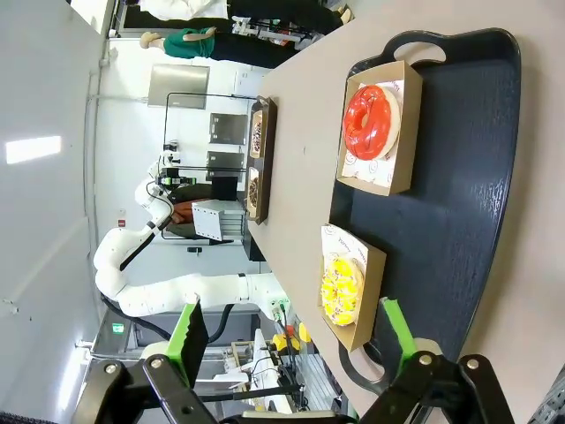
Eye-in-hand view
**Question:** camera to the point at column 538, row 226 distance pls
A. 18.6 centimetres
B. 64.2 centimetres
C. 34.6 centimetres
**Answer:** A

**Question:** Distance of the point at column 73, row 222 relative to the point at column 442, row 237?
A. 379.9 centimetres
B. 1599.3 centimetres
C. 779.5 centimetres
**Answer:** A

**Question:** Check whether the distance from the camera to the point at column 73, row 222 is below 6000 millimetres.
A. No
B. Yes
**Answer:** B

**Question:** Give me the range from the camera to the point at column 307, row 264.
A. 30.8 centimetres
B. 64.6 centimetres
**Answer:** B

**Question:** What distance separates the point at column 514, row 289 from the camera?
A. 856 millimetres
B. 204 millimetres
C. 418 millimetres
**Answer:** B

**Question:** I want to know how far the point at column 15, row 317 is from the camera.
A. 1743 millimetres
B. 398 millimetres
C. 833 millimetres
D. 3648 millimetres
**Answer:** A

